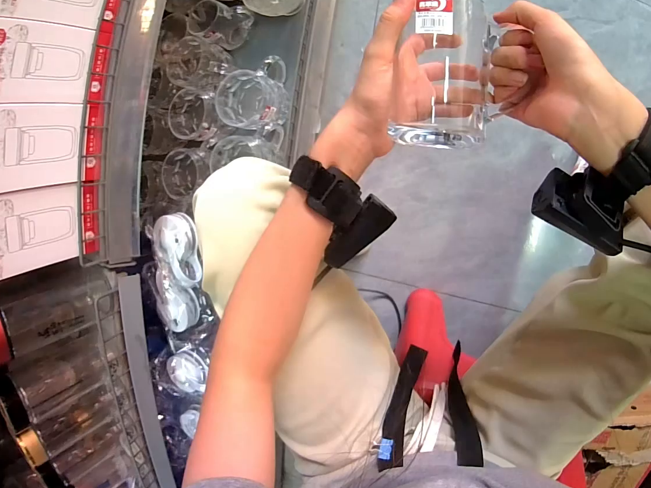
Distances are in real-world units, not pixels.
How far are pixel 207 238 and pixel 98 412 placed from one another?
335mm

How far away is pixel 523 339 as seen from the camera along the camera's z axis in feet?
1.126

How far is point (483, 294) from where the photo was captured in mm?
762

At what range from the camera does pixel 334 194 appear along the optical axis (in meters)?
0.267

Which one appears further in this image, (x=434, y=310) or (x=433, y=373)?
(x=434, y=310)

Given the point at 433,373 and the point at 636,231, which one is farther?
the point at 433,373

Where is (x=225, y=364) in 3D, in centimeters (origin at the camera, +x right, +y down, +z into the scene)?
(-8.5, 10.0, 28.1)

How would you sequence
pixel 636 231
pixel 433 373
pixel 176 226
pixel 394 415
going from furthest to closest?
pixel 433 373, pixel 176 226, pixel 394 415, pixel 636 231

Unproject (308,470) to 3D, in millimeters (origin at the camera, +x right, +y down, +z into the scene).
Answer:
(-26, 304, 412)

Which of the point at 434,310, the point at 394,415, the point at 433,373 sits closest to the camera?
the point at 394,415

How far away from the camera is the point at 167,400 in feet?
1.984

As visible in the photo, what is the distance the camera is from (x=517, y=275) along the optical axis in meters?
0.725

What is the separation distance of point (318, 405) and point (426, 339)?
339mm

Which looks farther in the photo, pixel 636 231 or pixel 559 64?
pixel 636 231

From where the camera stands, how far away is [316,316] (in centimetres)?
35.4

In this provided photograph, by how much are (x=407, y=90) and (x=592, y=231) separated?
0.181m

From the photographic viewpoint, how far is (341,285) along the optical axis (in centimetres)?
37.8

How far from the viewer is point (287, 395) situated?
0.361 m

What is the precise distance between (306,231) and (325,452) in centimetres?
28.5

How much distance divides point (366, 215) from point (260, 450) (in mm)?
213

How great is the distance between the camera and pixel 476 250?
0.754 m

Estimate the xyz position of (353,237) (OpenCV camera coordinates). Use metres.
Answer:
(0.024, -0.005, 0.310)

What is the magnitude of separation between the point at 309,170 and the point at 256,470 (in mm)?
219
